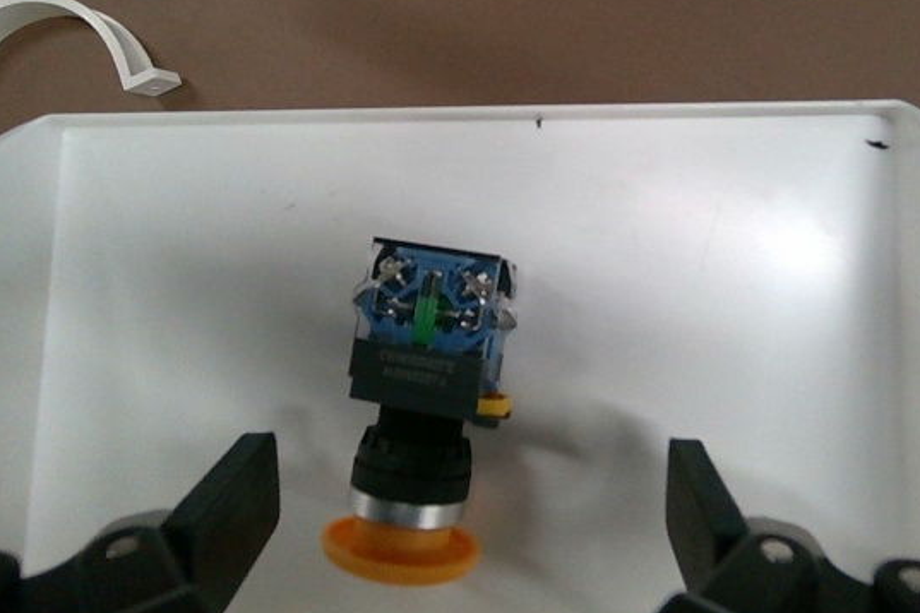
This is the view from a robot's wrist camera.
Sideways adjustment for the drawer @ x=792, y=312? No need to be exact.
0.08 meters to the right
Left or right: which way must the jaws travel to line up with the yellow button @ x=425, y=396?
Left
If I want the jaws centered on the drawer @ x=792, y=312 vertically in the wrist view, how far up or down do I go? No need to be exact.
0.03 meters up
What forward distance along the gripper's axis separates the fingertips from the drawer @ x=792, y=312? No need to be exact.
0.02 meters
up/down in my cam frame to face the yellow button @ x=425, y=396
Up
